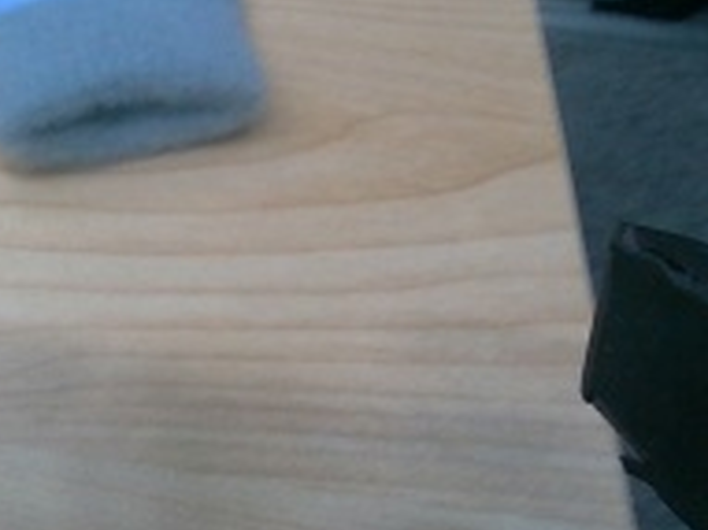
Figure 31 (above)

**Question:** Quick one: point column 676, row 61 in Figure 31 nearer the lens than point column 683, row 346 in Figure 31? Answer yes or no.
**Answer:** no

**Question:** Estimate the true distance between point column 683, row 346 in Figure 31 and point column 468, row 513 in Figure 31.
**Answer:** about 48 mm

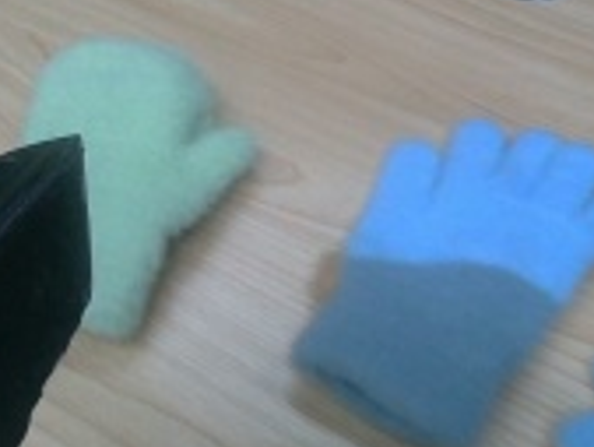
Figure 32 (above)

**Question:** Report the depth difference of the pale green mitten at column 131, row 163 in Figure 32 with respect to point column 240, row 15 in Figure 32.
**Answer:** about -77 mm

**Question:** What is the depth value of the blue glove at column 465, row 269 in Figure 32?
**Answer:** about 244 mm

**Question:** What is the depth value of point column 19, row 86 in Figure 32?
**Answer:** about 308 mm

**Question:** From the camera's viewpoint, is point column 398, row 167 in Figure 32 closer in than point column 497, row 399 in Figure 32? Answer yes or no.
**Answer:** no

